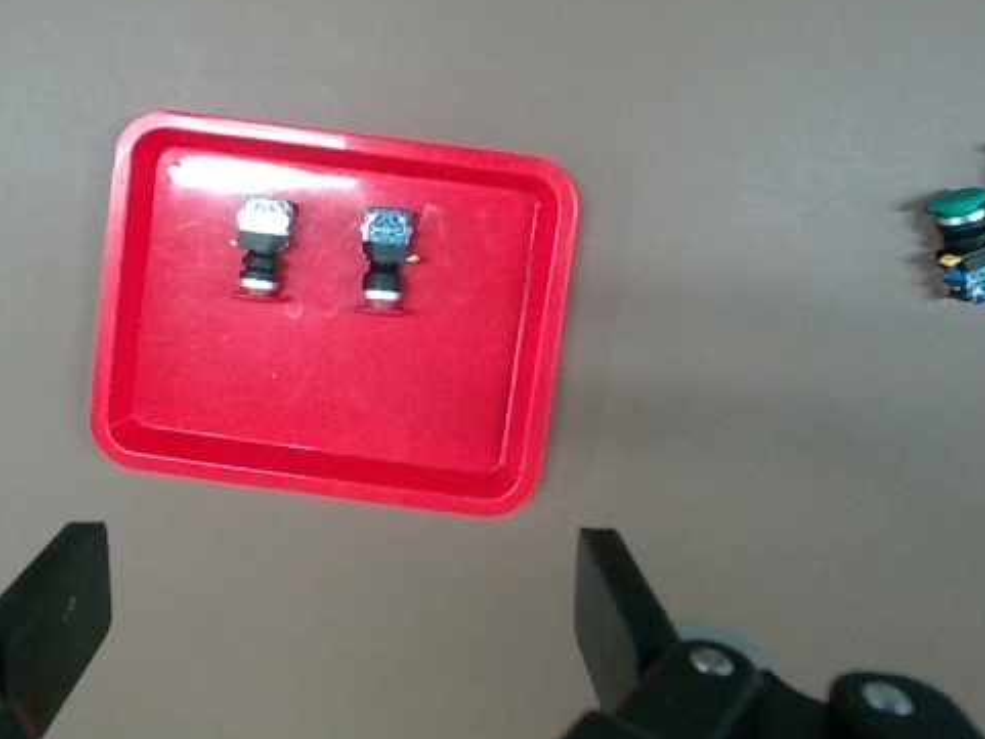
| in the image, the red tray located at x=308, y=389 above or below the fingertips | Above |
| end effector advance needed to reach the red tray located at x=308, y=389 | 44.0 cm |
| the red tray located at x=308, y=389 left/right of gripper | Left |
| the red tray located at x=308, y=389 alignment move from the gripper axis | Left by 5.6 cm / down by 6.5 cm |
